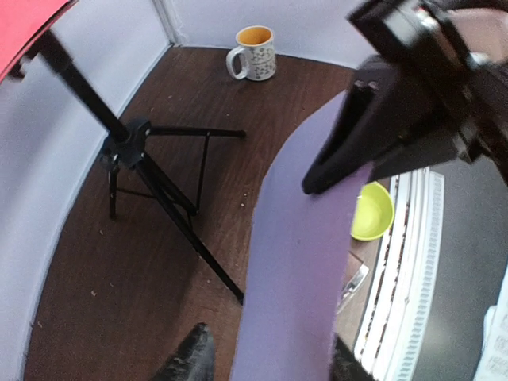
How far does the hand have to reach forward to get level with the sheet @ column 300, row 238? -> 4.8 cm.
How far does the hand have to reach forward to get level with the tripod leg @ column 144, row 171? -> 20.4 cm.
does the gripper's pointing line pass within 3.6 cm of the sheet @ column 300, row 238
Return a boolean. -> True
